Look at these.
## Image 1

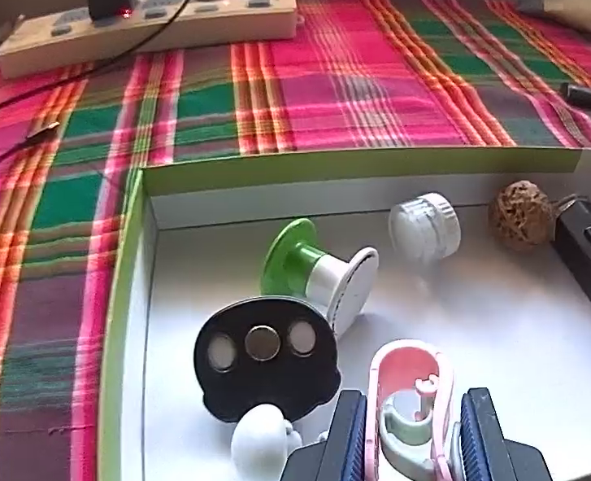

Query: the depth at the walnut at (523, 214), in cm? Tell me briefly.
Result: About 19.3 cm.
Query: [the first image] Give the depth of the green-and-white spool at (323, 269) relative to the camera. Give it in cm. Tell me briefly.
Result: I'd estimate 16.8 cm.
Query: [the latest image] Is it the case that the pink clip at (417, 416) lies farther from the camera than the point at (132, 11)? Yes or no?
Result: no
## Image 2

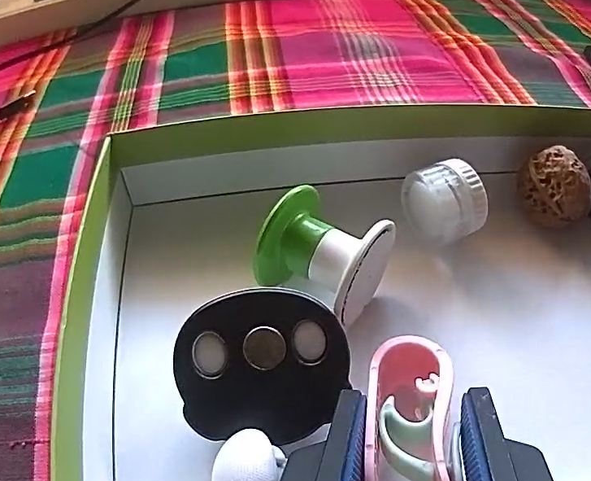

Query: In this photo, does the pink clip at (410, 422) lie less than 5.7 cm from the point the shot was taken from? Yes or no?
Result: no
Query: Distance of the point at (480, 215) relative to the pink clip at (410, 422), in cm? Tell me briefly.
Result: ~7.8 cm
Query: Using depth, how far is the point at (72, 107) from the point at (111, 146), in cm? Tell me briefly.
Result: 10.6 cm
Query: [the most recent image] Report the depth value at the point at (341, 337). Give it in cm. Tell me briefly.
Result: Roughly 12.8 cm.
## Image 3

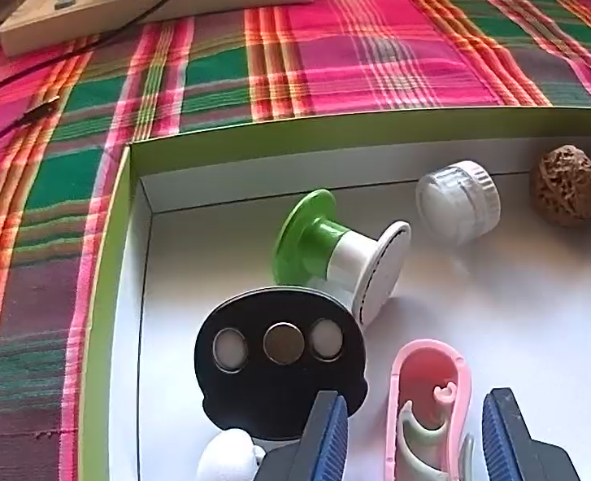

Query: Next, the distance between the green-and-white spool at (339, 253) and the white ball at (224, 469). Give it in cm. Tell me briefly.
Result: Looks like 6.7 cm.
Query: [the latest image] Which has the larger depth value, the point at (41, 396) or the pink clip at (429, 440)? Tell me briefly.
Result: The farther one is the point at (41, 396).
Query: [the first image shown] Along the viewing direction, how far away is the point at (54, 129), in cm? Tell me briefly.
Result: Somewhere near 29.0 cm.
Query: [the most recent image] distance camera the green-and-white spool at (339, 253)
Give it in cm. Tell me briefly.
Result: Around 14.2 cm.
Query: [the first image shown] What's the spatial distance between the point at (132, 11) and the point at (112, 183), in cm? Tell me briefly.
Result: About 20.1 cm, straight-line.
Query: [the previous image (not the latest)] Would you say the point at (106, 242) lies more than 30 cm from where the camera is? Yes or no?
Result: no
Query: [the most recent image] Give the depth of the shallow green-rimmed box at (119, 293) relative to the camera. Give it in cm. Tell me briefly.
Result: I'd estimate 14.6 cm.
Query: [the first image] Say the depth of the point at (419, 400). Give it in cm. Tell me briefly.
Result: About 11.5 cm.
